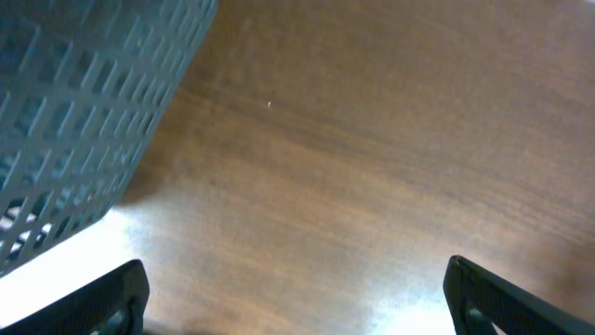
### Give an estimate of the distance between the spot at pixel <533, 71> and the spot at pixel <477, 18>. Report lengths in centimetres. Number only.
9.5

### The spot at pixel <133, 120> to the spot at pixel <68, 212>, how far? Report lengths in centimetres. Number only.
10.2

### Work out how far the spot at pixel <390, 50> is from the camera's viewpoint. Report lengths in centimetres. Number only.
36.6

### Estimate the camera's range to the spot at pixel <492, 100>. Report lengths in centimetres. Number only.
36.8

### Camera distance of the spot at pixel <68, 212>? Report lengths in centimetres. Number only.
26.9

### Out of the spot at pixel <133, 120> and the spot at pixel <533, 71>, which is closer in?
spot at pixel <133, 120>

### Say how far the spot at pixel <492, 100> is from the spot at pixel <390, 50>. Report lengths in centimetres. Number only.
14.0

### the spot at pixel <477, 18> further than 87 centimetres from cam
no

